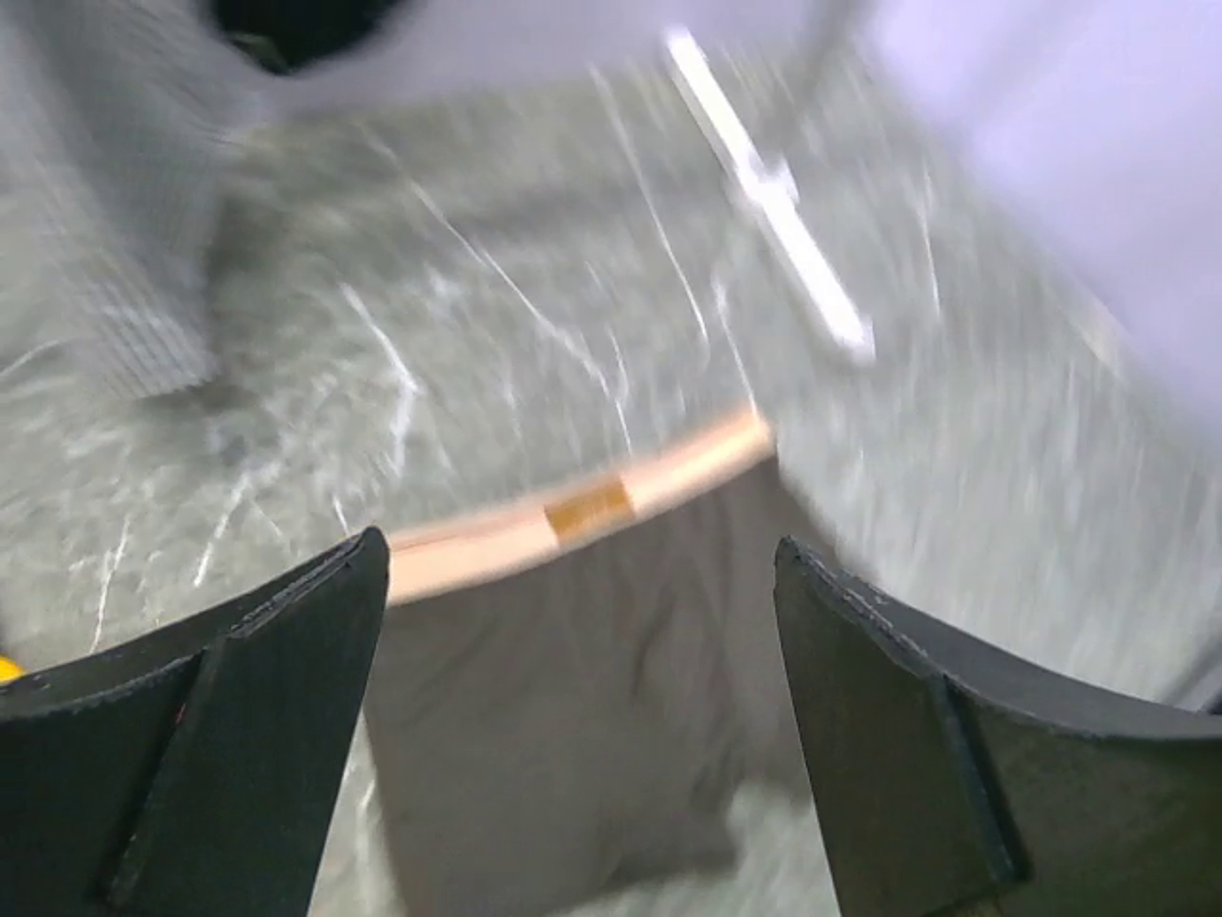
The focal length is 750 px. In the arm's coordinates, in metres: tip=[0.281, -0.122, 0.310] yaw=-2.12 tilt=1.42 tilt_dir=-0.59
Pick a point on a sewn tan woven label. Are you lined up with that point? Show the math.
Sewn tan woven label: at (604, 507)
Where the gripper would land, going straight down: (442, 768)
Gap right in the picture ≈ 0.085 m
Gap up in the picture ≈ 0.166 m
Picture right, in the arm's axes = (cos(yaw), sin(yaw)) = (cos(-2.12), sin(-2.12)) = (-0.522, -0.853)
Picture up, in the arm's axes = (-sin(yaw), cos(yaw)) = (0.853, -0.522)
Move = gap right * picture right + gap up * picture up = 0.085 * (-0.522, -0.853) + 0.166 * (0.853, -0.522) = (0.097, -0.159) m
Goal = tip + move = (0.281, -0.122) + (0.097, -0.159) = (0.378, -0.281) m
Length of the move = sqrt(0.097^2 + (-0.159)^2) = 0.186 m
Lined up (within 0.02 m)? 0.186 >= 0.02, so no
